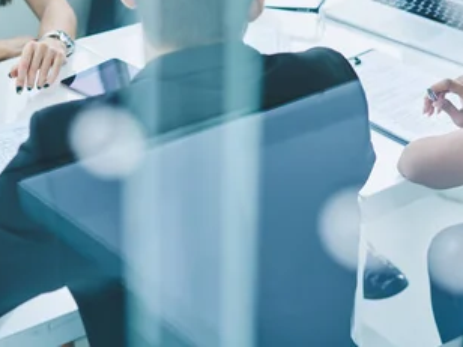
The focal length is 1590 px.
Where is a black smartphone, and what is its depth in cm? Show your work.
Location: (101, 78)
Edges: (63, 84), (139, 69)
Size in pixels = √((139 − 63)² + (84 − 69)²) = 77 px
Real size ≈ 13.5 cm
Distance from the camera = focal length × real size / size in pixels = 1590 × 13.5 / 77 = 278.8 cm
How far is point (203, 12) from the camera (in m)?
2.473
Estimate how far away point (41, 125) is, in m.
2.353
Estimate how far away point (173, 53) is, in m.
2.470
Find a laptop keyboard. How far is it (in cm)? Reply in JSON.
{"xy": [444, 11], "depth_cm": 309.6}
